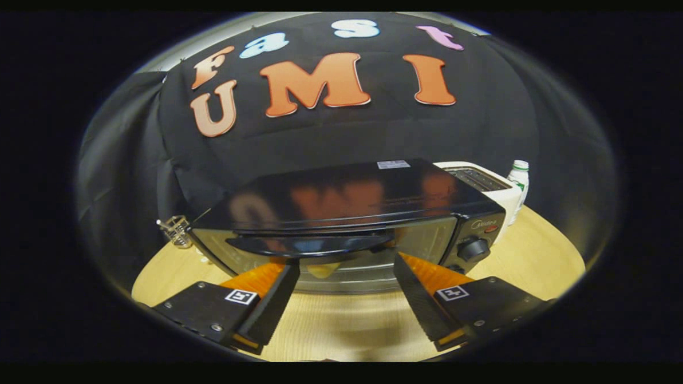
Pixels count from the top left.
1. Quick one: depth of the black toaster oven near [351, 196]? (in metres)
The camera is 0.203 m from the black toaster oven near [351, 196].
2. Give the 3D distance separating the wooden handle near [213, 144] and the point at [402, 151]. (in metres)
The camera can't see the wooden handle from here.
3. Give the pixel coordinates of the dark curved handle.
[311, 246]
